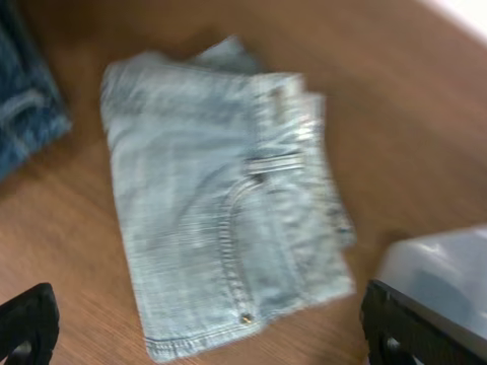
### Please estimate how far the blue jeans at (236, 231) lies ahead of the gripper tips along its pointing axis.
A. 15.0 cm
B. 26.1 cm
A

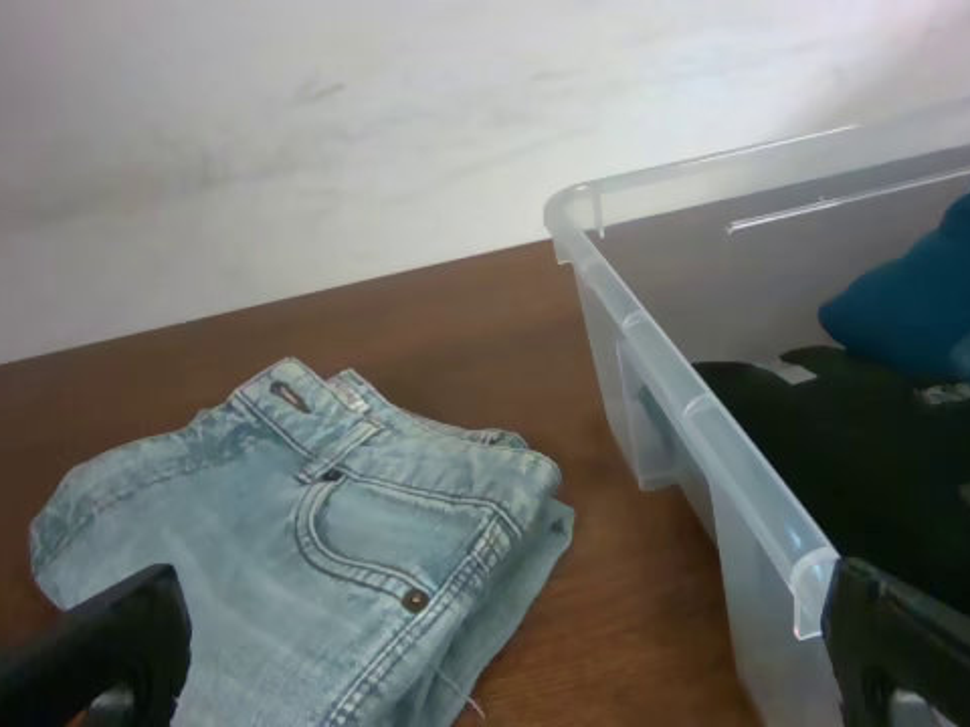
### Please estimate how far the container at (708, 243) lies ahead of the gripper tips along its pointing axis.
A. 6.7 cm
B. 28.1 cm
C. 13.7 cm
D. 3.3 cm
B

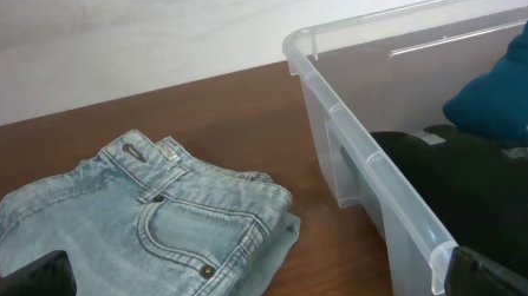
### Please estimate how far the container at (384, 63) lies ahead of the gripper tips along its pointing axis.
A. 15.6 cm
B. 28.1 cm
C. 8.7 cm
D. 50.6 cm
B

